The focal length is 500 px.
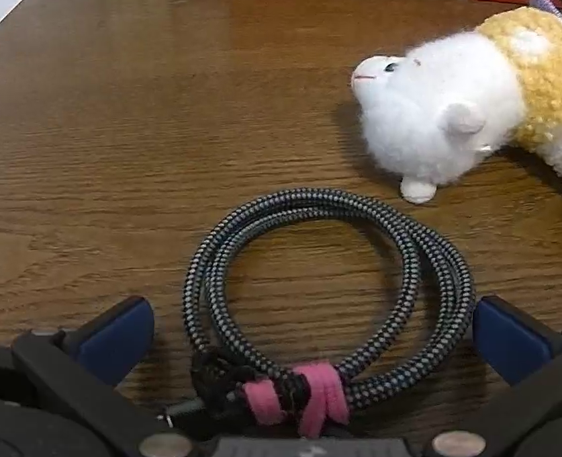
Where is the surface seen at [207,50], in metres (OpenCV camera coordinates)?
(-0.046, -0.108, 0.293)

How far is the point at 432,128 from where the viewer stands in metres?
0.169

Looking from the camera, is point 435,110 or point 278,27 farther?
point 278,27

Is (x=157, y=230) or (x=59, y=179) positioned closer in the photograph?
(x=157, y=230)

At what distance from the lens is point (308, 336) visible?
0.526ft

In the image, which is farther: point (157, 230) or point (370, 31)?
point (370, 31)

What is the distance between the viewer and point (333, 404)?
12.4 cm

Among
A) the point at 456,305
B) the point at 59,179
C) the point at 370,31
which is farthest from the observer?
the point at 370,31

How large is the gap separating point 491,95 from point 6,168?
8.91 inches

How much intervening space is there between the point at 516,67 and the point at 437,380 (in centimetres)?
12.8

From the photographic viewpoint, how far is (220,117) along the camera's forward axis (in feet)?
0.800

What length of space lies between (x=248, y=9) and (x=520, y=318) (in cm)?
29.7

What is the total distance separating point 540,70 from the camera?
0.177 meters

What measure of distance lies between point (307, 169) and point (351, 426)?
0.373 feet

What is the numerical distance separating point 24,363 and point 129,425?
0.030 metres

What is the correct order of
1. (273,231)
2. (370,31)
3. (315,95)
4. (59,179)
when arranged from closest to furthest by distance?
(273,231), (59,179), (315,95), (370,31)

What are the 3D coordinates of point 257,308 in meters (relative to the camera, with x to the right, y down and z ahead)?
(-0.008, 0.027, 0.168)

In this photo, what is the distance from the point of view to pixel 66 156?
22.9 cm

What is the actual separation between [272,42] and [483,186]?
0.164 metres

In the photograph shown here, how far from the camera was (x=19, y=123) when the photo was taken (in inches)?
9.87

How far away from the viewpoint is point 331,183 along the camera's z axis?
0.684ft

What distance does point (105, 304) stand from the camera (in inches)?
6.75

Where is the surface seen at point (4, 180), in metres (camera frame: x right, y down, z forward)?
(-0.136, -0.020, 0.219)
